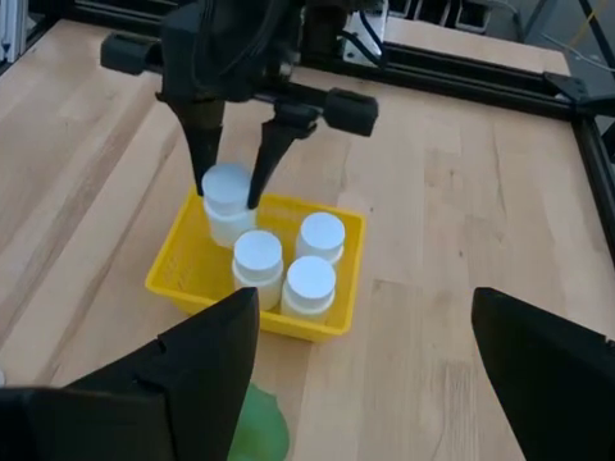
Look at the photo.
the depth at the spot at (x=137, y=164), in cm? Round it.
About 44 cm.
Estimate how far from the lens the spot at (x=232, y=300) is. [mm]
The depth is 96 mm.
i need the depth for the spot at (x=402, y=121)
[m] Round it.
0.52 m from the camera.
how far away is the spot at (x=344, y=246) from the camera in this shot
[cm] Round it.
Maybe 36 cm.
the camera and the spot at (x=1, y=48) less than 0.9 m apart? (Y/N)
Y.
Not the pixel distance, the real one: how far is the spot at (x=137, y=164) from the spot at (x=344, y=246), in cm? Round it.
Approximately 24 cm.
